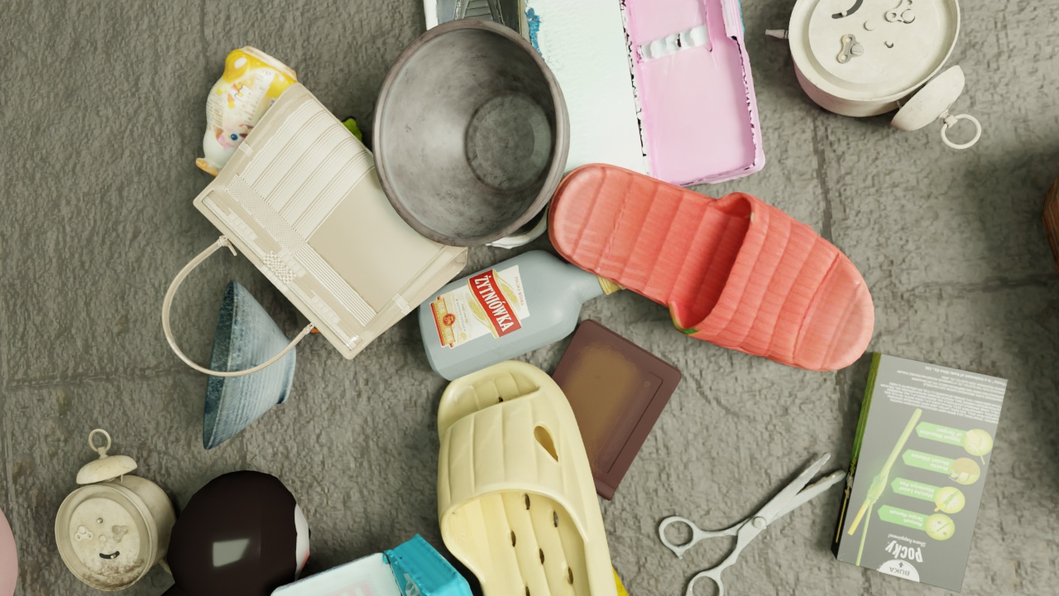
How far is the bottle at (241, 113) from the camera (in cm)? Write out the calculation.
Opposite edges: (284, 63), (196, 165)
True size ≈ 11.2 cm
Size in pixels = √((284 − 196)² + (165 − 63)²) = 135 px
Focal length ≈ 760 px
Depth = focal length × true size ÷ size in pixels = 760 × 11.2 ÷ 135 = 63.1 cm
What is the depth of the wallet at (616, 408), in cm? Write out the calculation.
Opposite edges: (672, 365), (598, 493)
True size ≈ 11.5 cm
Size in pixels = √((672 − 598)² + (493 − 365)²) = 148 px
Depth = focal length × true size ÷ size in pixels = 760 × 11.5 ÷ 148 = 59.1 cm
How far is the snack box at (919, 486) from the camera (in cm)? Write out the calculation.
Opposite edges: (942, 366), (895, 577)
True size ≈ 15.0 cm
Size in pixels = √((942 − 895)² + (577 − 366)²) = 216 px
Depth = focal length × true size ÷ size in pixels = 760 × 15.0 ÷ 216 = 52.8 cm
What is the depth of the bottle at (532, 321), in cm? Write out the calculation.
Opposite edges: (429, 364), (623, 287)
True size ≈ 15.9 cm
Size in pixels = √((623 − 429)² + (364 − 287)²) = 209 px
Depth = focal length × true size ÷ size in pixels = 760 × 15.9 ÷ 209 = 57.8 cm
